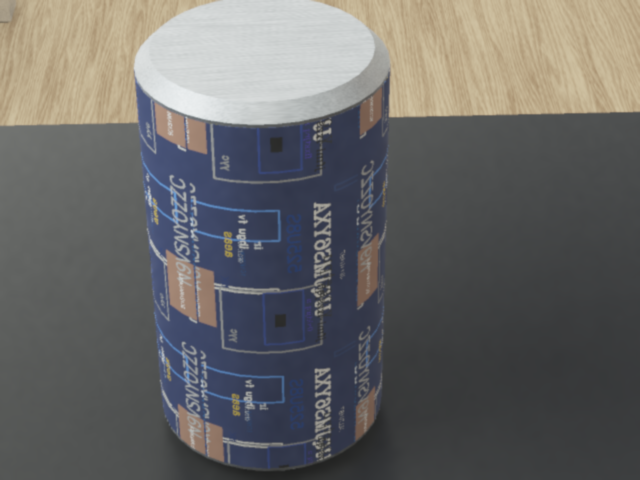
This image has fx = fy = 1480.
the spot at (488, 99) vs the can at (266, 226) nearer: The can at (266, 226)
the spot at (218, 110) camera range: 35.6 cm
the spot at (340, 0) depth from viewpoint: 208.5 cm
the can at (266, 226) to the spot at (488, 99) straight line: 150.8 cm
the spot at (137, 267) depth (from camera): 50.7 cm
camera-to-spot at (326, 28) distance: 38.7 cm
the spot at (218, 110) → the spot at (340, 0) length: 175.7 cm
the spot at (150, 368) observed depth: 46.3 cm
